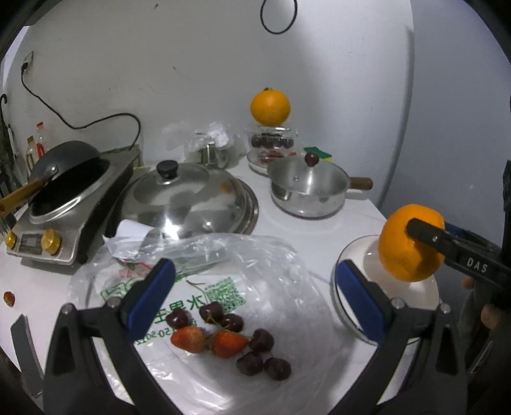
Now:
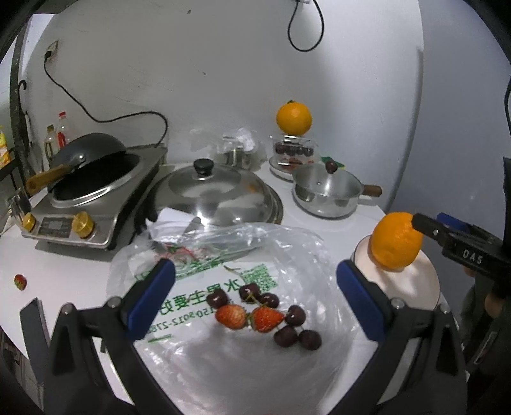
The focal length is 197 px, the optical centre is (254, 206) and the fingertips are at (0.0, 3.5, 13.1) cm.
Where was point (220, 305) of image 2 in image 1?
[180, 326]
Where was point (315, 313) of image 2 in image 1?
[286, 336]
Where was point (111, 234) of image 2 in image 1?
[75, 250]
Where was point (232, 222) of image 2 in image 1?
[202, 227]
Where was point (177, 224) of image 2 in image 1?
[132, 239]
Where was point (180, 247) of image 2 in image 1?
[138, 263]
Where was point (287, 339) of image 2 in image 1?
[251, 366]
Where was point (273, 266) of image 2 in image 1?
[240, 280]
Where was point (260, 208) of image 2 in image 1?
[232, 210]
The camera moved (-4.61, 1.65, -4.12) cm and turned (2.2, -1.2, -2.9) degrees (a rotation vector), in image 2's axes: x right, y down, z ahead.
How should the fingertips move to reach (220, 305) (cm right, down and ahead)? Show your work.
Match in image 1: (180, 326)
Lens distortion: too large to triangulate
Depth ≈ 22.1 cm
Right of the camera ≈ -4.2 cm
Down from the camera ≈ 12.4 cm
Offset = (right, down, depth) - fingertips = (-4.2, 12.4, 22.1) - (0.0, 3.5, 13.1) = (-4.2, 8.9, 9.0) cm
Would the fingertips close on that exact spot? no
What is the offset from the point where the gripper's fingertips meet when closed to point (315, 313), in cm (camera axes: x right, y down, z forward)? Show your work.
Match in image 1: (286, 336)
Lens distortion: too large to triangulate
Depth ≈ 21.2 cm
Right of the camera ≈ 7.7 cm
Down from the camera ≈ 13.5 cm
Offset = (right, down, depth) - fingertips = (7.7, 13.5, 21.2) - (0.0, 3.5, 13.1) = (7.7, 10.0, 8.1) cm
Would the fingertips close on that exact spot? no
